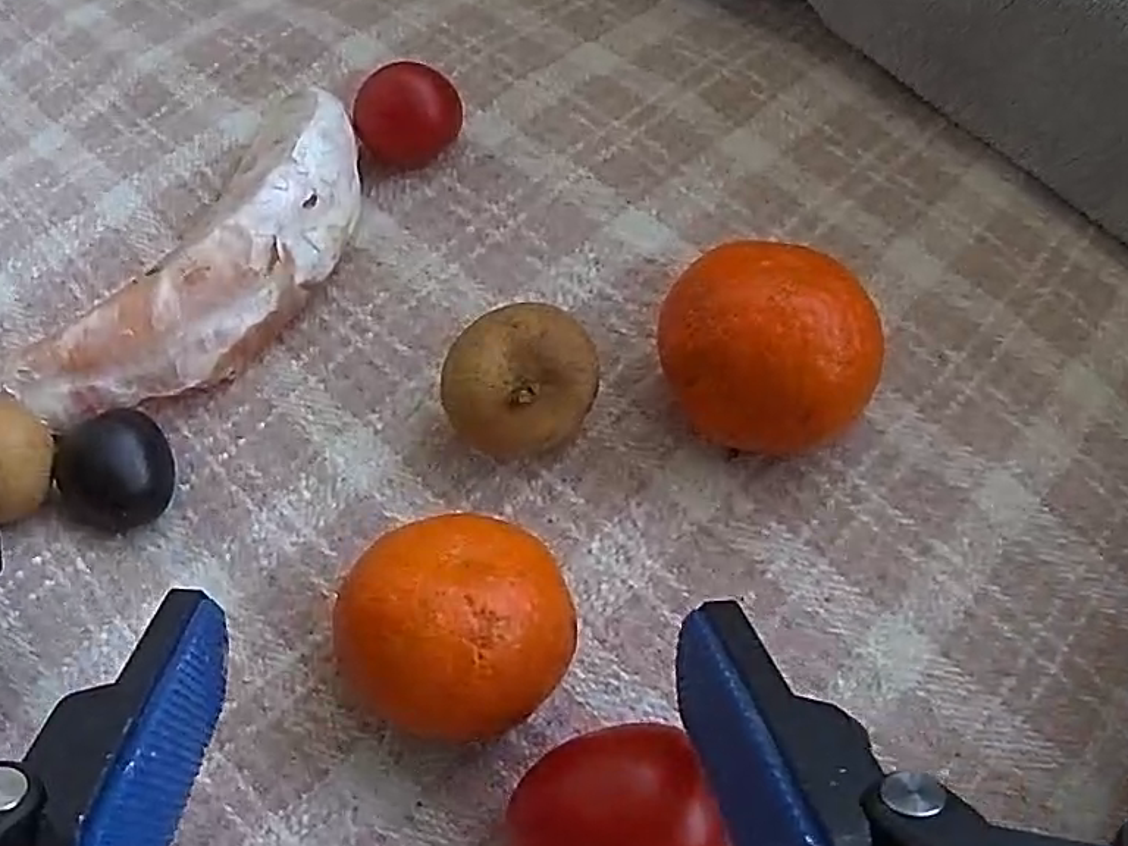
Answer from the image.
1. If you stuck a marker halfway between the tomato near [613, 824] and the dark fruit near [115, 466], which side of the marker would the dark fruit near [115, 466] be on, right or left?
Left.
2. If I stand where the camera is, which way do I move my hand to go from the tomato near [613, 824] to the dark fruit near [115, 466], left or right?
Left.
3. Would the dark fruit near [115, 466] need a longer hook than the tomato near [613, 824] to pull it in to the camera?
Yes.
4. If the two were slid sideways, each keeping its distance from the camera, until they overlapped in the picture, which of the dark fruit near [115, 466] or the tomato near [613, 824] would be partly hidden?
The dark fruit.
